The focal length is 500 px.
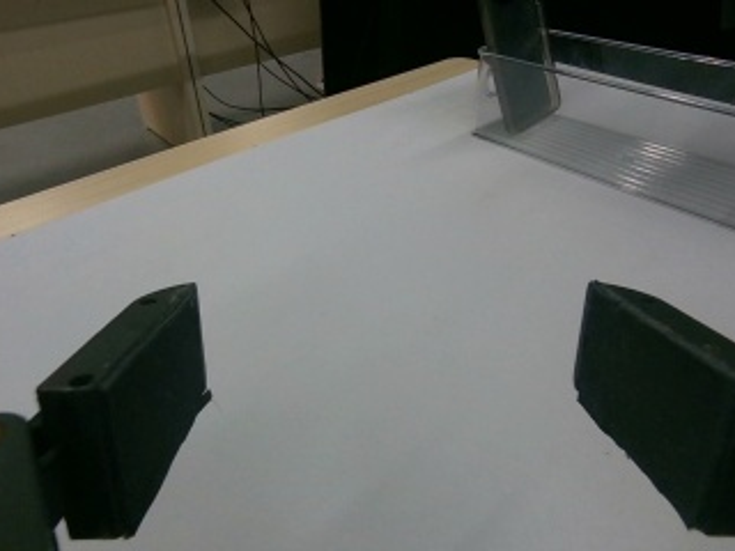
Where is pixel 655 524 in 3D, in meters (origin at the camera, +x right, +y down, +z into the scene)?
(0.110, 0.095, 0.193)

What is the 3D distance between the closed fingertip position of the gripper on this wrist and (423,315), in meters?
0.169

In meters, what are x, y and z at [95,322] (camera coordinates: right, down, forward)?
(-0.153, 0.026, 0.274)

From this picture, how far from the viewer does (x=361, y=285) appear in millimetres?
300

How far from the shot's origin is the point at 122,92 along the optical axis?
151.7 cm

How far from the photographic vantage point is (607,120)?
43.8 cm

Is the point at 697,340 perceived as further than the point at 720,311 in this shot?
No

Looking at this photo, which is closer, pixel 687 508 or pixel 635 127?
pixel 687 508

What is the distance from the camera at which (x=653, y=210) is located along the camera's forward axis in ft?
1.198

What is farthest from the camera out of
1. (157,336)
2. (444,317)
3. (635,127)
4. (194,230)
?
(635,127)

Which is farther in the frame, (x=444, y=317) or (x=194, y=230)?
(x=194, y=230)

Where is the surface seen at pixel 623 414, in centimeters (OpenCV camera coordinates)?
(4.6, 2.5, 9.2)

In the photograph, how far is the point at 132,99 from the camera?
2.354m

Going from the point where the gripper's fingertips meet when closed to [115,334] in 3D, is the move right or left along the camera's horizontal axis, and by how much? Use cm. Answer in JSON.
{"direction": "left", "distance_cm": 4.4}

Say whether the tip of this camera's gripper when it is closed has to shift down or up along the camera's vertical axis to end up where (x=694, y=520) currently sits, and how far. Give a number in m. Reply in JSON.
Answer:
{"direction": "down", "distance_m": 0.029}

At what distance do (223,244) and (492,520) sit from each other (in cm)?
23.2

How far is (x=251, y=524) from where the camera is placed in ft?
0.620

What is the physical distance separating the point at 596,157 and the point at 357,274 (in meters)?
0.243

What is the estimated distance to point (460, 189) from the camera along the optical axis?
0.388 metres

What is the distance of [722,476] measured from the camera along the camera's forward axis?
0.072m

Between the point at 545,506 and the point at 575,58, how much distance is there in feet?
1.288

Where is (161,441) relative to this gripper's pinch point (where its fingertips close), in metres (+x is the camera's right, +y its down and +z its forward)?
(-0.038, 0.019, -0.036)

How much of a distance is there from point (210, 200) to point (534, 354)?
256 mm

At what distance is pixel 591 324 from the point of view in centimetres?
10.1

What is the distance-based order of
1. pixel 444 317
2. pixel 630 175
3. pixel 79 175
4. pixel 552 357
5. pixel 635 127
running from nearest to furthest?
pixel 552 357
pixel 444 317
pixel 630 175
pixel 635 127
pixel 79 175

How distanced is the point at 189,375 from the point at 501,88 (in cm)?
41.4

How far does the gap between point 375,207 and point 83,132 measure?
220.9 centimetres
